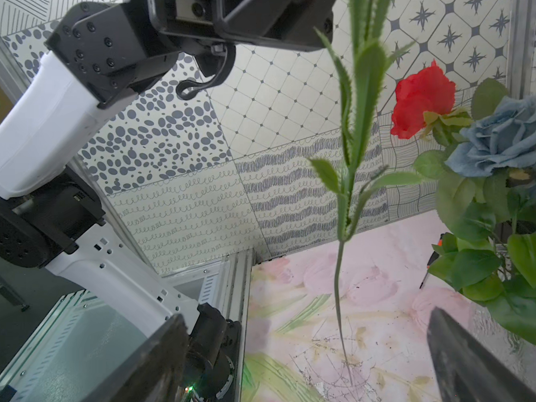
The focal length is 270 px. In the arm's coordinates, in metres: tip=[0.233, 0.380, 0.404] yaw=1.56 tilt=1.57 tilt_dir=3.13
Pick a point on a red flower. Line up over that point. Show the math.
Red flower: pixel (422, 100)
Spot straight below the gripper: below the picture
Error right in the picture ≈ 0.132 m
Error up in the picture ≈ 0.244 m
Picture right, in the arm's axes = (cos(yaw), sin(yaw)) = (cos(1.56), sin(1.56)) = (0.011, 1.000)
Picture up, in the arm's axes = (-sin(yaw), cos(yaw)) = (-1.000, 0.011)
Move = error right · picture right + error up · picture up = 0.132 · (0.011, 1.000) + 0.244 · (-1.000, 0.011) = (-0.243, 0.135) m
New position = tip + move = (0.233, 0.380) + (-0.243, 0.135) = (-0.010, 0.515) m
Distance to move = √((-0.243)² + 0.135²) = 0.278 m
Lined up already (within 0.02 m)? 0.278 ≥ 0.02, so no
